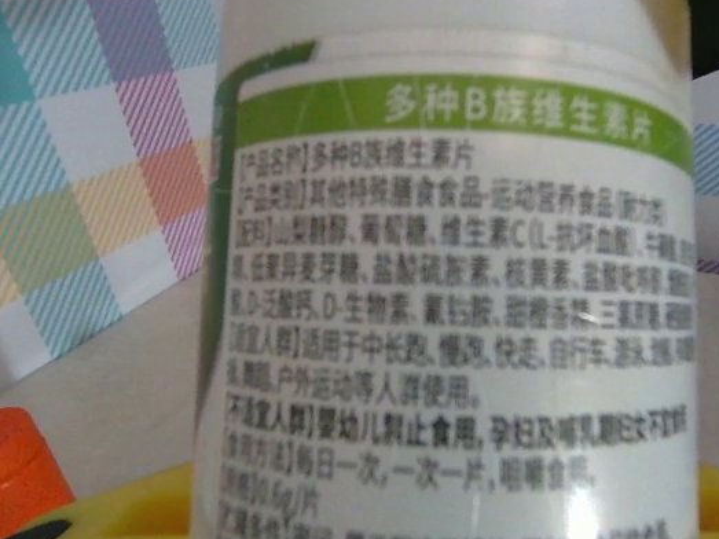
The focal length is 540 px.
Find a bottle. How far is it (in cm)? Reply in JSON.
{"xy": [447, 384], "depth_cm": 4.4}
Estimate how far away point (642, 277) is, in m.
0.05
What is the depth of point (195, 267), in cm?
73.7
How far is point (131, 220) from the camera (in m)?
0.64
